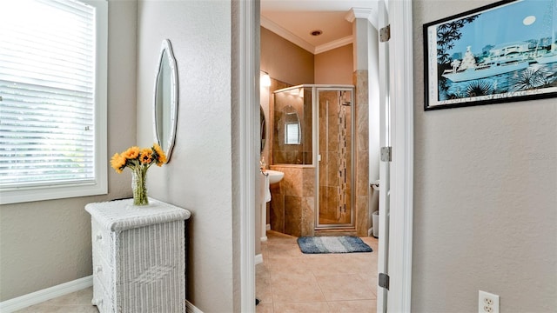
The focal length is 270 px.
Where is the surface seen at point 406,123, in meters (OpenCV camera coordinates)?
(0.60, -0.16, 1.26)

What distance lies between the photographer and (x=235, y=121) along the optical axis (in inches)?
60.9

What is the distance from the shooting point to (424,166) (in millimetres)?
1250

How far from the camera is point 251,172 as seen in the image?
159 centimetres

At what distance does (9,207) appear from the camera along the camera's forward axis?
198cm

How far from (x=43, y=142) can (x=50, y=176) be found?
0.90ft

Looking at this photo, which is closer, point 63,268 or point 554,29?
point 554,29

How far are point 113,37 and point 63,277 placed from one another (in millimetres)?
2128

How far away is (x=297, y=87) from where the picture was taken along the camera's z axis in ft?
12.2

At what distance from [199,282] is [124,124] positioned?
1.68m

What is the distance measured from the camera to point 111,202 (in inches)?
84.2

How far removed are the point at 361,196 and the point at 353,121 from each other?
1012mm

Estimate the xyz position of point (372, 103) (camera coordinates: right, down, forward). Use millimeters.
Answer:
(1253, -699, 3535)

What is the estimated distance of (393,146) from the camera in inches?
51.5

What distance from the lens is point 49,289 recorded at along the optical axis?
2.12 meters

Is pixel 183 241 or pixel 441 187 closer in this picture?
pixel 441 187

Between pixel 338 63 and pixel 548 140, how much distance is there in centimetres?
378

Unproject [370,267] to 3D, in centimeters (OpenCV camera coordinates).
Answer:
(89, 108, 259)

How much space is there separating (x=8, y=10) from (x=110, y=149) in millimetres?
1206

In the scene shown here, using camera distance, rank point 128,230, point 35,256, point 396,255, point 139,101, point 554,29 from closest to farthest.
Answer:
point 554,29 → point 396,255 → point 128,230 → point 35,256 → point 139,101

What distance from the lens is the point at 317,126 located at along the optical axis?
370 cm

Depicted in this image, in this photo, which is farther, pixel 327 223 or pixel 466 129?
pixel 327 223

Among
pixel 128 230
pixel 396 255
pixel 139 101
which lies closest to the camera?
pixel 396 255
